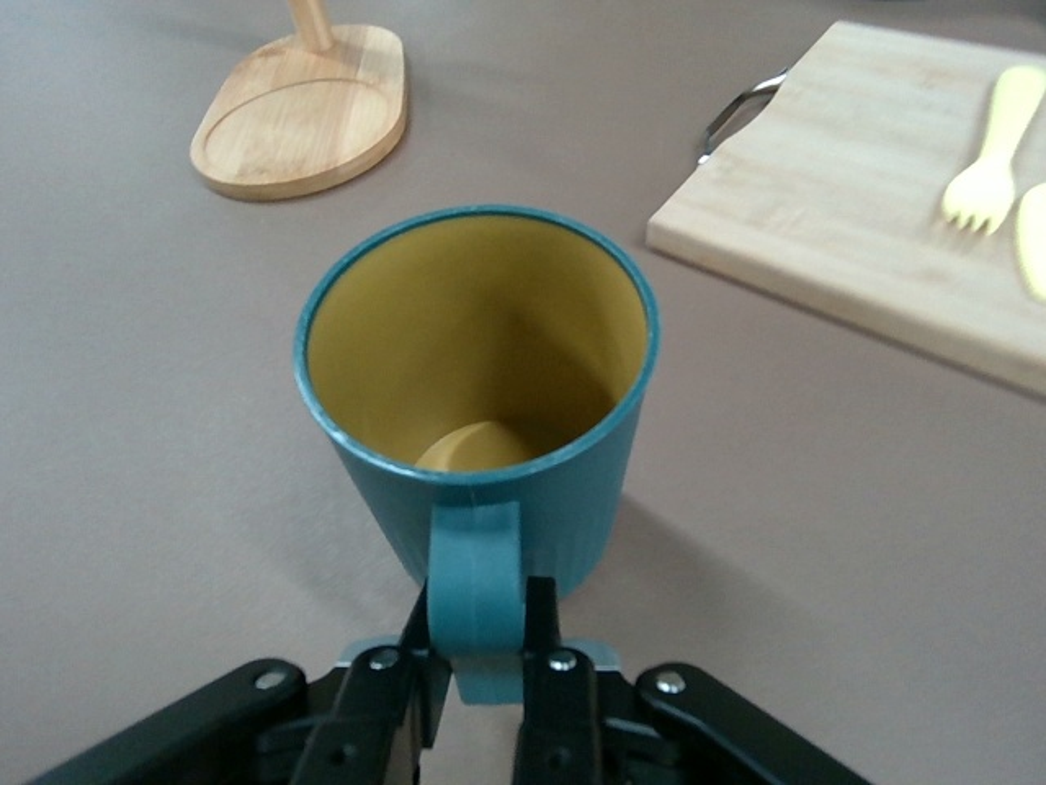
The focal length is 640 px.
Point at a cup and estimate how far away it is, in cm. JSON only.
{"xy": [478, 344], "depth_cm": 19.9}
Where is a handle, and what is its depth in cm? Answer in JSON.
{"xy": [1019, 90], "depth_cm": 32.7}
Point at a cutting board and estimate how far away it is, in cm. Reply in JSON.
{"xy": [811, 208], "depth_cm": 29.7}
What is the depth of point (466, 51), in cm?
47.2
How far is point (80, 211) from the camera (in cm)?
38.7
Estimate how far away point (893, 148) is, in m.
0.319
